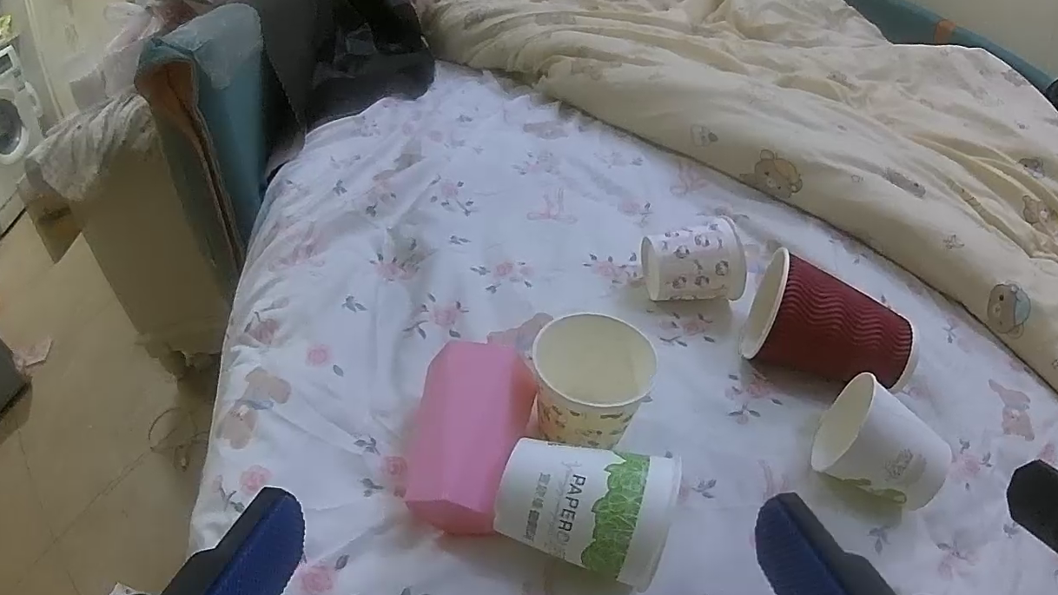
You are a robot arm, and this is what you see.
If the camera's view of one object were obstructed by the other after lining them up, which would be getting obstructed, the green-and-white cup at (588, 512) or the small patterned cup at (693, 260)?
the small patterned cup
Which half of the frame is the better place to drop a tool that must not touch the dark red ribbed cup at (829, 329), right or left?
left
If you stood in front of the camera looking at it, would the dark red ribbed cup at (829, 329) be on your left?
yes
